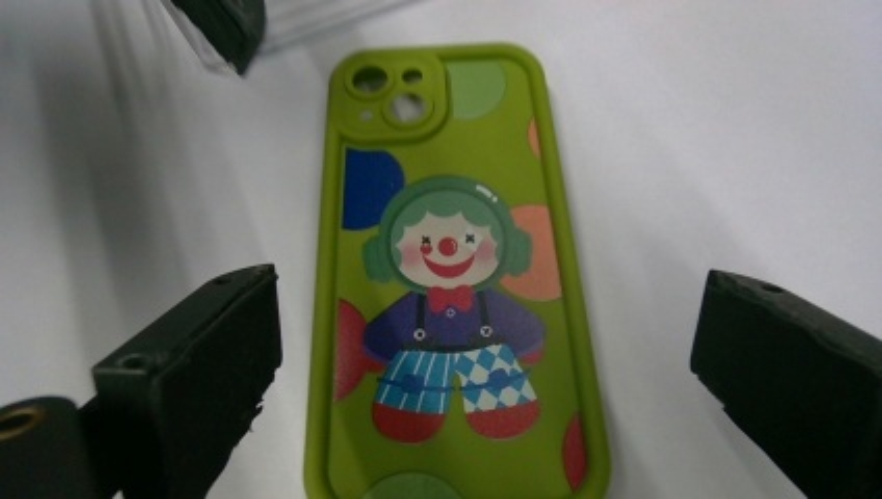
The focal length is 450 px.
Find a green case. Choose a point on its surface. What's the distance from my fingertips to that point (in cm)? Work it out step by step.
Where the fingertips would meet: pixel (476, 275), depth ~ 11.2 cm
Green case: pixel (458, 410), depth ~ 11.6 cm
Ahead = object depth - fingertip depth = 11.6 - 11.2 = 0.4 cm
Right of the fingertips ~ -0.4 cm
Down from the fingertips ~ 3.5 cm
Distance = sqrt(ahead**2 + right**2 + down**2) = sqrt(0.4**2 + (-0.4)**2 + 3.5**2) = 3.5 cm
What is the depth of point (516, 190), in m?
0.140
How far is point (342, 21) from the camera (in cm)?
18.3
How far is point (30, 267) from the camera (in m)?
0.146
